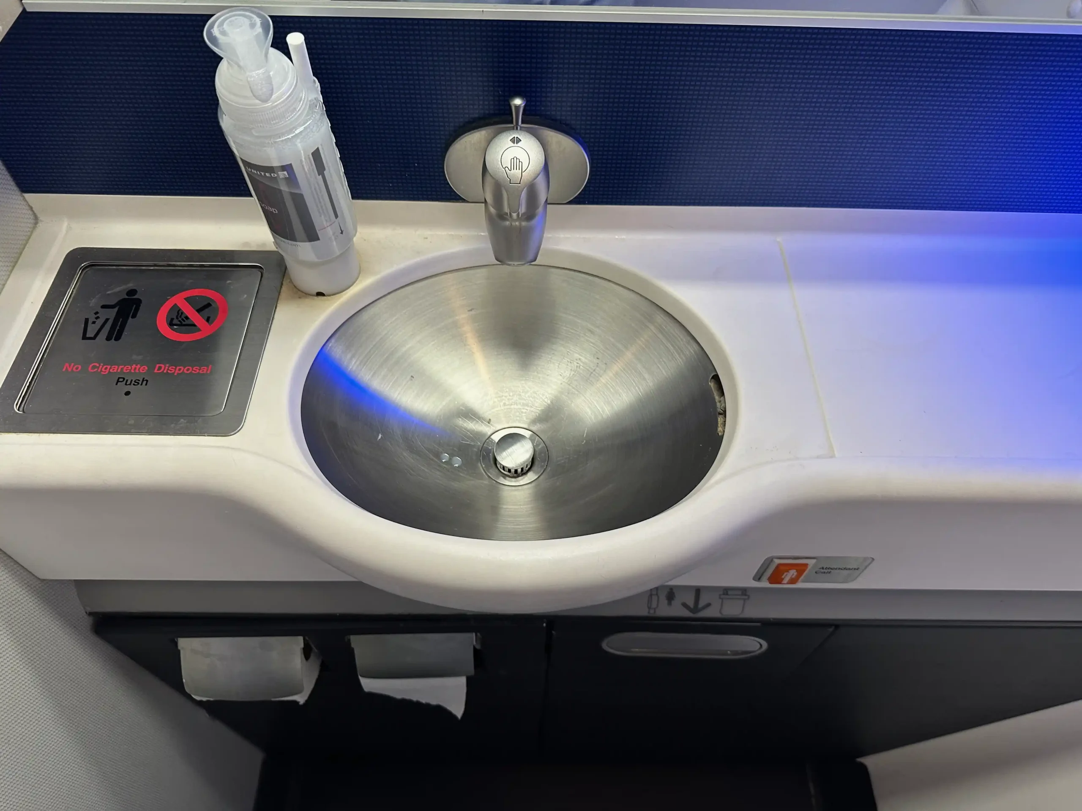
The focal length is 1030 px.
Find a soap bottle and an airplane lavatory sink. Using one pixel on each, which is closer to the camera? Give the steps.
Soap bottle: pixel (286, 148), depth ≈ 62.2 cm
Airplane lavatory sink: pixel (512, 404), depth ≈ 78.6 cm
Compare the depths: 62.2 < 78.6
Closer: soap bottle
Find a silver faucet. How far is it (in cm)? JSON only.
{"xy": [514, 191], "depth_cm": 67.8}
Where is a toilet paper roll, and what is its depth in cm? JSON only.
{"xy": [248, 668], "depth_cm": 79.6}
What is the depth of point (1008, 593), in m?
0.762
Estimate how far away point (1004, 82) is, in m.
0.709
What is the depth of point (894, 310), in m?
0.738
